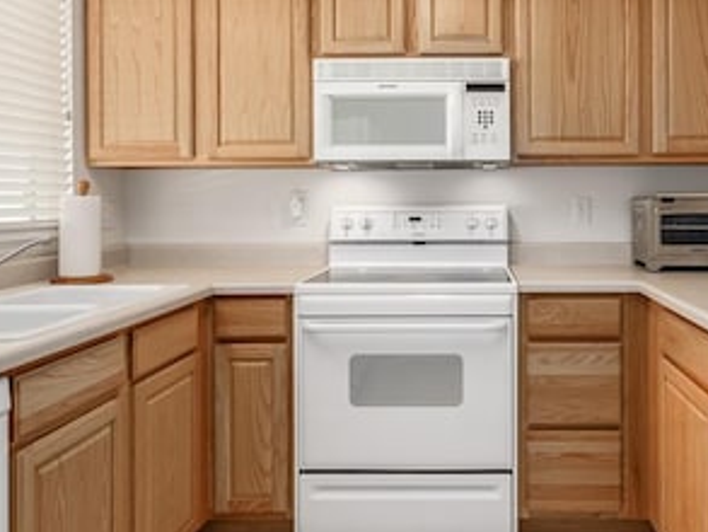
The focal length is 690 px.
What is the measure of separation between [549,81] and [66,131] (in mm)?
1878

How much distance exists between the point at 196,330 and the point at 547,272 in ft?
4.23

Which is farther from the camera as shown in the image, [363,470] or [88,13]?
[88,13]

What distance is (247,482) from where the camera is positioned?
2.54 m

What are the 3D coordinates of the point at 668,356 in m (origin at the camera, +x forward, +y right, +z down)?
(2.02, 0.97, 0.28)

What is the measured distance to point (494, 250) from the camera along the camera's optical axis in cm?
288

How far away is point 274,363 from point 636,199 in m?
1.57

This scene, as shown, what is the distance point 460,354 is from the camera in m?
2.34

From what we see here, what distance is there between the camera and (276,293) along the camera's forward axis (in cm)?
250

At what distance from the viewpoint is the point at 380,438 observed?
2396 millimetres

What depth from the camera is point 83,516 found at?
177cm

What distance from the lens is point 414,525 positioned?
239cm

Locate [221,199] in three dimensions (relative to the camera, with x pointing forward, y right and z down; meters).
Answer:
(3.15, -0.56, -0.30)

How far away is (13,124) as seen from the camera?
2.50m

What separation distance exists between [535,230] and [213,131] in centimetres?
139

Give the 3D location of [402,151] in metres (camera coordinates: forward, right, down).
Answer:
(2.61, 0.19, -0.44)

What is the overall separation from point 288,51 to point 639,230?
5.20 feet

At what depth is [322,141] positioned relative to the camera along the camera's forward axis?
266 centimetres

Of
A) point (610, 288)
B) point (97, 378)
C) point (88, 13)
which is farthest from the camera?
point (88, 13)

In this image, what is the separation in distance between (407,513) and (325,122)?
1430 mm

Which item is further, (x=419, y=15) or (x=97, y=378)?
(x=419, y=15)

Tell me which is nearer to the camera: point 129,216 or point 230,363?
point 230,363

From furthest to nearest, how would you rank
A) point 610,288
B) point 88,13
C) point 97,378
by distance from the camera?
point 88,13 → point 610,288 → point 97,378
